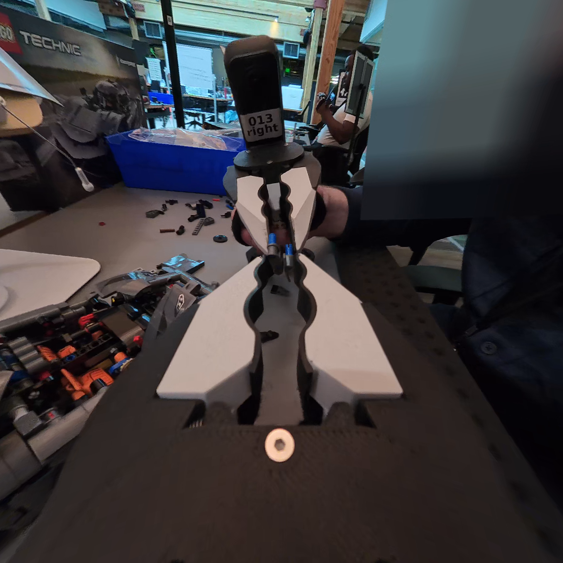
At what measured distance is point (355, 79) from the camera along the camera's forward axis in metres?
1.46

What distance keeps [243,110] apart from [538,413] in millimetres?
415

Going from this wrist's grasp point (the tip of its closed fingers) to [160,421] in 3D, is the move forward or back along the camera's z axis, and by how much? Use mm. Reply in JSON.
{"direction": "back", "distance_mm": 95}

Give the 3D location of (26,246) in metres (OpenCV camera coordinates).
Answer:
(-0.359, -0.049, 0.332)

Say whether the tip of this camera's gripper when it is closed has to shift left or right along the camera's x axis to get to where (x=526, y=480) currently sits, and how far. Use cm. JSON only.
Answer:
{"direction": "right", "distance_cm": 16.3}

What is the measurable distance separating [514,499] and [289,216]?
0.763 ft

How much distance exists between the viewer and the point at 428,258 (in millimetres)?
1958

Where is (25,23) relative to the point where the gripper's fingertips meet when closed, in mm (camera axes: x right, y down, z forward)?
(-368, -354, 187)

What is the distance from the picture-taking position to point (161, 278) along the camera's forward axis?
237 millimetres

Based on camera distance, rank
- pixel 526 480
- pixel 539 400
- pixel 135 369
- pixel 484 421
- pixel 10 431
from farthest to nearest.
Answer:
pixel 539 400, pixel 484 421, pixel 526 480, pixel 10 431, pixel 135 369

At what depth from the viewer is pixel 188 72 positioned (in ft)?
14.27

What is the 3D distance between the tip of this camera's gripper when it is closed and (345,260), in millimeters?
237

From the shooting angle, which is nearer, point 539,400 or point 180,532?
point 180,532

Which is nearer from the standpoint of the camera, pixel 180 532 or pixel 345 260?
pixel 180 532

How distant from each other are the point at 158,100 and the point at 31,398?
426.0 cm

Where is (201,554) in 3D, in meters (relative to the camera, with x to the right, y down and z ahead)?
(-0.012, 0.043, 0.037)

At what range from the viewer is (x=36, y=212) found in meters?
0.41

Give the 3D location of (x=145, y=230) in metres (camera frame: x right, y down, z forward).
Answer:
(-0.235, -0.089, 0.408)

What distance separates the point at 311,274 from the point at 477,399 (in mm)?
203

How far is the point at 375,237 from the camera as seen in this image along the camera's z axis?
0.39 m

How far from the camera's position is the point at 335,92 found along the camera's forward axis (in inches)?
85.17

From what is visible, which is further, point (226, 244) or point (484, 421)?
point (226, 244)

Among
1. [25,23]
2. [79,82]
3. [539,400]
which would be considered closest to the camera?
[539,400]

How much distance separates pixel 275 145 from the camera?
0.25m

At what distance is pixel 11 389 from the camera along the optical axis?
0.13m

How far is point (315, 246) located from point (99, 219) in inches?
15.21

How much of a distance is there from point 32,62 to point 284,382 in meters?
0.58
